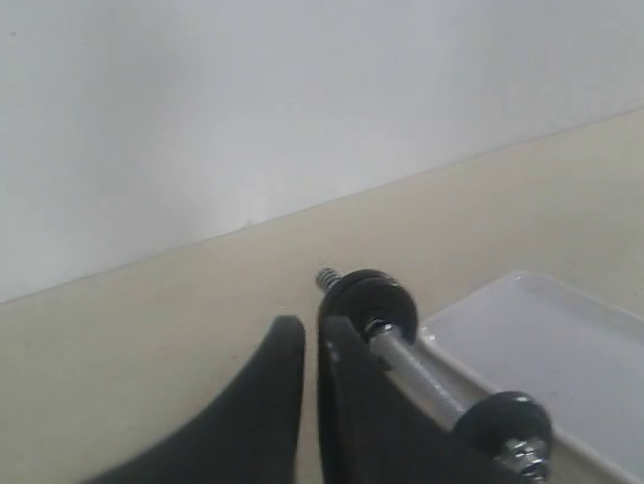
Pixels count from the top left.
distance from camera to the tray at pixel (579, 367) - 48.0 cm
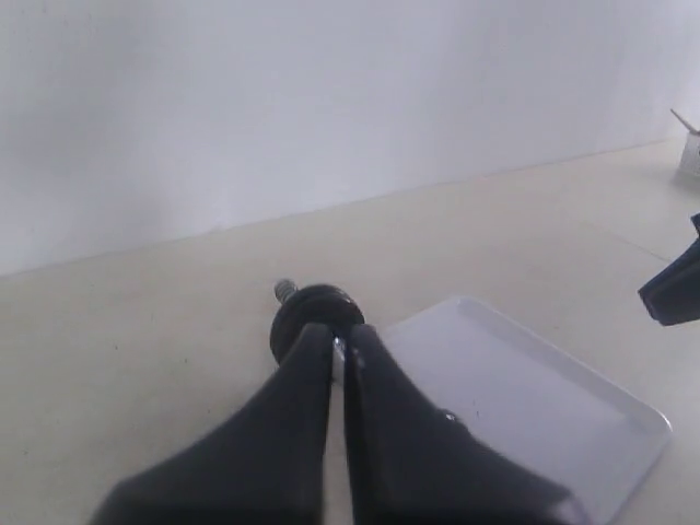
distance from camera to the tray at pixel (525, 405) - 48.1 cm
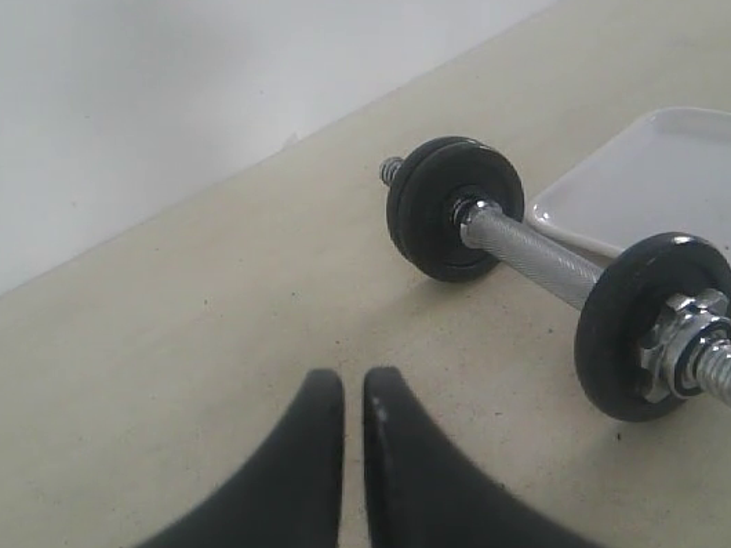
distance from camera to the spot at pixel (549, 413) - 33.7 cm
